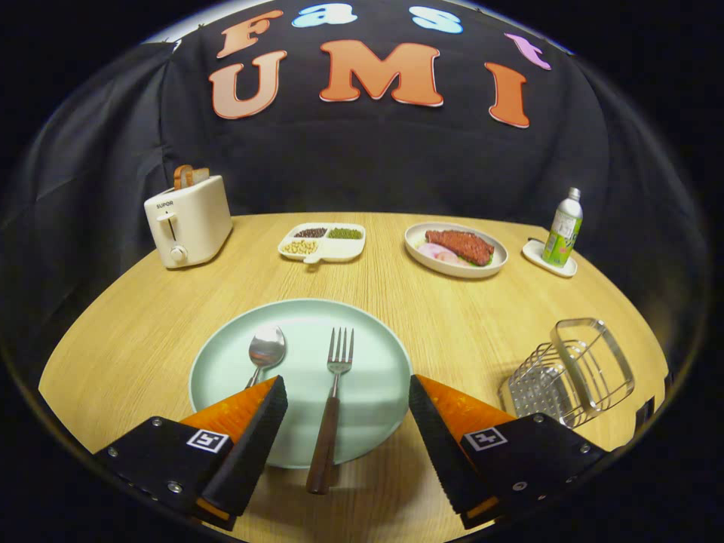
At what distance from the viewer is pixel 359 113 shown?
1.828ft

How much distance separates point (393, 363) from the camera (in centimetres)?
21.2

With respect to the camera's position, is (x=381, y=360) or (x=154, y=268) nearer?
(x=381, y=360)

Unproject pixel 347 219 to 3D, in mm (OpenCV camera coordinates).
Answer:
(-36, -150, 612)

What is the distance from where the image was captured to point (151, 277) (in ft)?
1.179

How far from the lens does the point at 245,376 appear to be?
0.196 m

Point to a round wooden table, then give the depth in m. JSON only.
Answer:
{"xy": [433, 317], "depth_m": 0.292}

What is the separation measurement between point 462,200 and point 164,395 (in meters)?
0.840

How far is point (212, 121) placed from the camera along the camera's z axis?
1.836 ft

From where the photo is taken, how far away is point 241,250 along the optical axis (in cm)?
45.6

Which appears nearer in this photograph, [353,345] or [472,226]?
[353,345]

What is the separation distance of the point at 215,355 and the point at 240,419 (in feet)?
0.487

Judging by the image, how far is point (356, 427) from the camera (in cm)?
16.0

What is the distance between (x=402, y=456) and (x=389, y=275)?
28.7 cm

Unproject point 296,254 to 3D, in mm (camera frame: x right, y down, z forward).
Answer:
(-111, -33, 405)

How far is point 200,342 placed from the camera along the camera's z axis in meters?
0.236

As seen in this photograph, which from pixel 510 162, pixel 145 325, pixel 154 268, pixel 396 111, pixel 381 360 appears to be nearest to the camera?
pixel 381 360

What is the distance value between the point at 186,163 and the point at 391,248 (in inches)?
32.29
